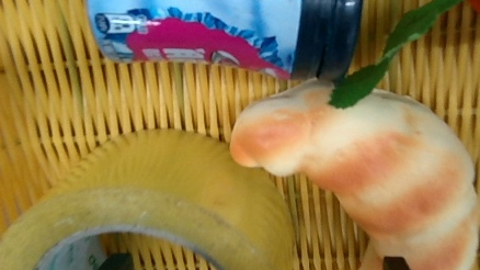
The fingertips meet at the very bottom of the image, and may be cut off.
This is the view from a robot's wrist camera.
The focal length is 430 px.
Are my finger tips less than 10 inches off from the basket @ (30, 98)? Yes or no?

Yes.

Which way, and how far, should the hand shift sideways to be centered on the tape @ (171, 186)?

2.9 centimetres to the left.

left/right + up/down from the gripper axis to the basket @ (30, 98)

10.2 centimetres to the left, 6.3 centimetres up.

